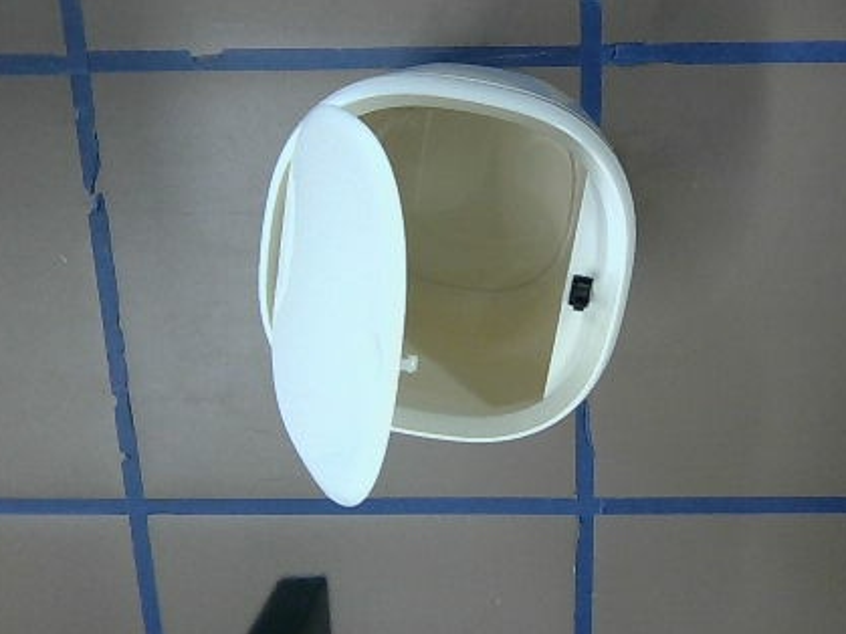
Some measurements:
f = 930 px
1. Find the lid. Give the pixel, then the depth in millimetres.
[340, 313], 274 mm
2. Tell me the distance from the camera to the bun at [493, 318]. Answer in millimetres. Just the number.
Bun not found
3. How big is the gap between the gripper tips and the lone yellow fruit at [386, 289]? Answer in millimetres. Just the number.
Can't see any lone yellow fruit
